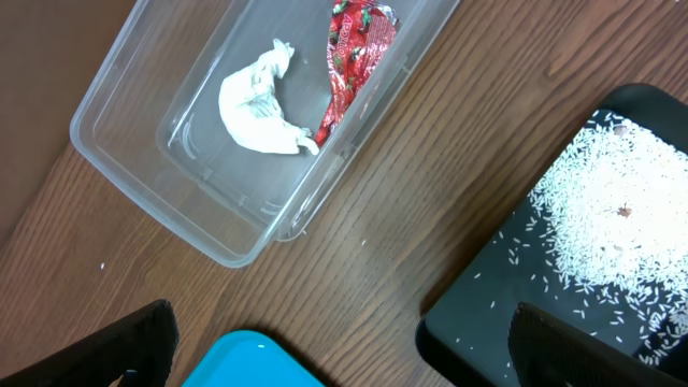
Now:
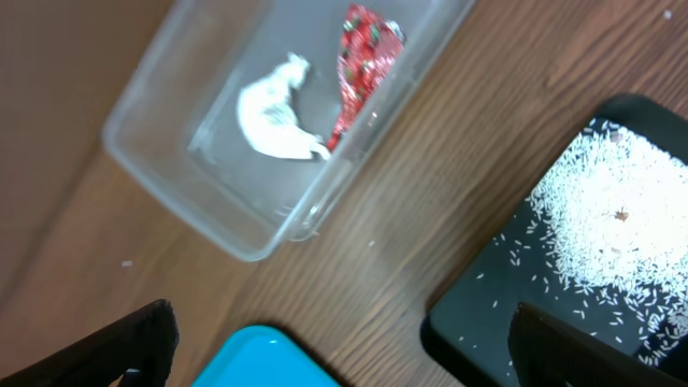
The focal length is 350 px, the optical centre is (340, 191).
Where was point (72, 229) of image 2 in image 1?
[42, 229]
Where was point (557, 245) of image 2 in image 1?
[557, 243]
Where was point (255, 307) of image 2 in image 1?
[241, 311]
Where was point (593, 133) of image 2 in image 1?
[596, 125]
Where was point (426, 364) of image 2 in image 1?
[421, 367]
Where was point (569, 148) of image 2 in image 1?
[571, 142]
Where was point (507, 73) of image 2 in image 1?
[507, 61]
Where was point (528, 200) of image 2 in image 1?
[528, 196]
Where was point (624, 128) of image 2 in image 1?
[628, 120]
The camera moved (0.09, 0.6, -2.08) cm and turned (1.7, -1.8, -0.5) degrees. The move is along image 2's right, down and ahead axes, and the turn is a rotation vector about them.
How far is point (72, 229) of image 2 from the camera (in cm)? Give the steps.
In image 1: (42, 229)
Lens distortion: small
Without the rotation = (42, 229) rotated by (-1.7, 1.8, 0.5) degrees = (59, 236)
Shift in x = 59 - 72 = -13 px
Pixels from centre = 59 - 340 = -281 px
Depth = (focal length * move right - pixels from centre * move ahead) / shift = (350 * 0.09 - (-281) * (-2.08)) / (-13) = (31.5 - 584.48) / (-13) = -552.98 / (-13) = 42.5 cm
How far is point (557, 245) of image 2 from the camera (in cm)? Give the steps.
In image 1: (557, 243)
Lens distortion: small
Without the rotation = (557, 243) rotated by (-1.7, 1.8, 0.5) degrees = (573, 257)
Shift in x = 573 - 557 = 16 px
Pixels from centre = 573 - 340 = 233 px
Depth = (focal length * move right - pixels from centre * move ahead) / shift = (350 * 0.09 - 233 * (-2.08)) / 16 = (31.5 - (-484.64)) / 16 = 516.14 / 16 = 32.3 cm
